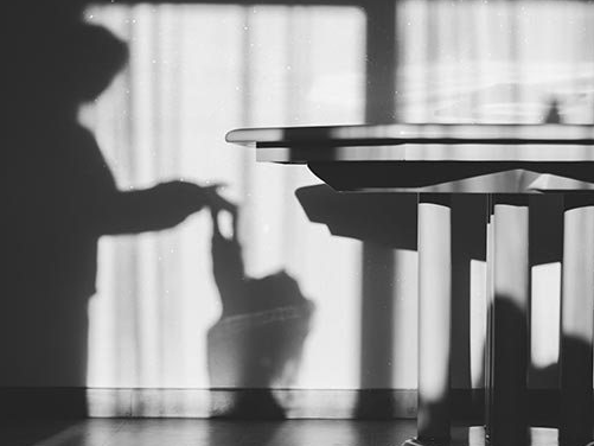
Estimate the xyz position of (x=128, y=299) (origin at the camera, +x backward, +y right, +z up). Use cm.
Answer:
(-314, -52, -23)

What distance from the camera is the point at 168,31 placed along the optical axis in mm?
3136

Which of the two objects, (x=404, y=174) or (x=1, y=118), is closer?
(x=404, y=174)

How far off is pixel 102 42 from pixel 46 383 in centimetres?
106

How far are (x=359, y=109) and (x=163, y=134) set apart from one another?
1.99 feet

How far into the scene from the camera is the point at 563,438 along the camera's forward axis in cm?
233

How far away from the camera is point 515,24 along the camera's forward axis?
3127 mm

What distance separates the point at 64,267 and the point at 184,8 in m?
0.87

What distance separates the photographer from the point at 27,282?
316 centimetres

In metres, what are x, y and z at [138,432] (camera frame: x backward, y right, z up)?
(-2.92, -0.45, -0.60)

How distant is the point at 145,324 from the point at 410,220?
0.87 meters

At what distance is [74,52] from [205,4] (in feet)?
1.41

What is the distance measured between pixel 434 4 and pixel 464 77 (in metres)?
0.24

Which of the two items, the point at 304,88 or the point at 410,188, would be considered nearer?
the point at 410,188

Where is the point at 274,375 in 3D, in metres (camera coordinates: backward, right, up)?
(-3.14, -0.07, -0.47)

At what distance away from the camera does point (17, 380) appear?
10.4 feet

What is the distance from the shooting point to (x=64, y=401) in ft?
10.3

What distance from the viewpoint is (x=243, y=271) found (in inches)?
124

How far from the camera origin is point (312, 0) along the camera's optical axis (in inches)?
123

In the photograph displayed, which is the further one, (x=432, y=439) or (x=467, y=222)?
(x=467, y=222)

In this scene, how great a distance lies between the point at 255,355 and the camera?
10.3 ft
